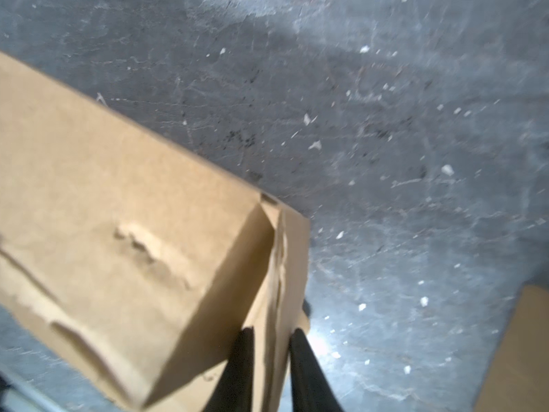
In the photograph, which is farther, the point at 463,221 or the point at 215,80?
the point at 215,80

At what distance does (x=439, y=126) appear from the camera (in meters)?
0.198

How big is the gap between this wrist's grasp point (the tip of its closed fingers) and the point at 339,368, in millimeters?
155

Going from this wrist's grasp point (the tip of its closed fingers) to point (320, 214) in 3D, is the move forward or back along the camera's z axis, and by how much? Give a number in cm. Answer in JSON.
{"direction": "forward", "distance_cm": 12.0}

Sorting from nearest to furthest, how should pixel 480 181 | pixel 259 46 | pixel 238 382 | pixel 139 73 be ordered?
pixel 238 382, pixel 480 181, pixel 259 46, pixel 139 73

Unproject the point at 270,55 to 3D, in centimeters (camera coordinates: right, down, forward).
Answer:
(-0.4, -13.7, 22.7)

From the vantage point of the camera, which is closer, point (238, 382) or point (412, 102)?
point (238, 382)

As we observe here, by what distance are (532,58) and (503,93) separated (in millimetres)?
31

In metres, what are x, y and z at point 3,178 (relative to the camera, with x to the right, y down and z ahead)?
(-0.089, -0.009, 0.075)

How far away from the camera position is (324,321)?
211mm

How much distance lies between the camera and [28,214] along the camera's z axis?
7.1 centimetres

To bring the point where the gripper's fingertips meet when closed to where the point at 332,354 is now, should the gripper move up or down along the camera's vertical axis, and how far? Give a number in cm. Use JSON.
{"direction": "down", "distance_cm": 7.5}

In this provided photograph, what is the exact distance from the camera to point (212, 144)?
0.776 feet

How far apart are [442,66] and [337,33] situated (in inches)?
3.71

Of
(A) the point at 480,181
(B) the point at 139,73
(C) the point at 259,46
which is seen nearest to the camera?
(A) the point at 480,181

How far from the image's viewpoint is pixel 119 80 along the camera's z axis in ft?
0.851

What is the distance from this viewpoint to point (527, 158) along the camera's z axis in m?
0.186

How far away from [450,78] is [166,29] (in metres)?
0.281

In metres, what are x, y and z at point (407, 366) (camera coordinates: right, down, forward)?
(0.113, 0.128, 0.198)

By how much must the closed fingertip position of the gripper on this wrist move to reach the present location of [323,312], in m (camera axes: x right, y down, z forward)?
(0.047, 0.041, 0.118)

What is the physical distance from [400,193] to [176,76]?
0.249 metres

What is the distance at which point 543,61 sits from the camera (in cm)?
18.5

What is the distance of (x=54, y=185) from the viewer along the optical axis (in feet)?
0.238

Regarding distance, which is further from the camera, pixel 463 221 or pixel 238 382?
pixel 463 221

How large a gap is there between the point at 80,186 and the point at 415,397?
0.269 metres

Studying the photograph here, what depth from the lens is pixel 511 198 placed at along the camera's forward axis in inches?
7.37

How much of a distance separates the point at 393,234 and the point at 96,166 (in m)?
0.209
